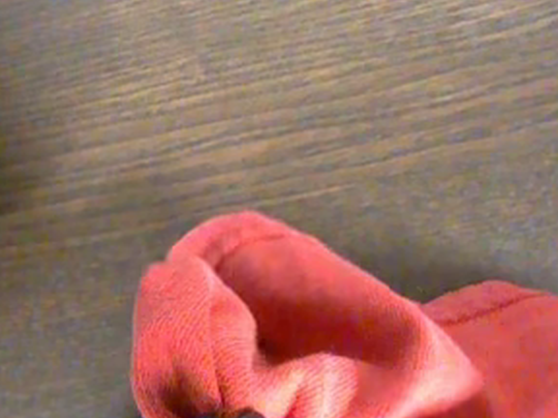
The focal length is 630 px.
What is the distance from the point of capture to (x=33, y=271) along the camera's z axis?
8.63 inches

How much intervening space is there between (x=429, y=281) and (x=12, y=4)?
0.625ft

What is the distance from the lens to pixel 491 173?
0.22 meters

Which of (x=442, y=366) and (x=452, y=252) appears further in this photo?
(x=452, y=252)

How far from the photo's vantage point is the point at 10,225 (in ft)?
0.73

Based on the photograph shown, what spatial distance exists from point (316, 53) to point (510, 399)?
13.3cm

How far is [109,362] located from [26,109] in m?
0.10

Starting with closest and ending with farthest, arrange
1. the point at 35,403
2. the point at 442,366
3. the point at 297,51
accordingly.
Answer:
1. the point at 442,366
2. the point at 35,403
3. the point at 297,51

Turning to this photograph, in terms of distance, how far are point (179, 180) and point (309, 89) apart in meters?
0.06

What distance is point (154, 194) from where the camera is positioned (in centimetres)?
22.3

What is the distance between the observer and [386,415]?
0.445 feet

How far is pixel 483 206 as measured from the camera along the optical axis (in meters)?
0.22

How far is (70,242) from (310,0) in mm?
125

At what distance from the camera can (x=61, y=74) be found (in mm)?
236

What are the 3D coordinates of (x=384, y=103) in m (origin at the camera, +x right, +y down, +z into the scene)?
(0.037, -0.037, 0.226)

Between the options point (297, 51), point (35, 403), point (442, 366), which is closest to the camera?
point (442, 366)

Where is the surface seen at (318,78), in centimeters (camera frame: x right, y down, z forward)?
(1.4, -4.7, 22.9)

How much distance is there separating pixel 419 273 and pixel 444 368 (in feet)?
0.22

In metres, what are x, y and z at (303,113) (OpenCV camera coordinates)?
(0.008, -0.034, 0.227)

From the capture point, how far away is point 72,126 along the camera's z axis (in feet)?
0.76

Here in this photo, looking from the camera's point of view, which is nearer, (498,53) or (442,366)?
(442,366)

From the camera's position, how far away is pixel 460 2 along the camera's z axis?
233 millimetres

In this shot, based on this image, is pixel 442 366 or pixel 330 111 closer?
pixel 442 366
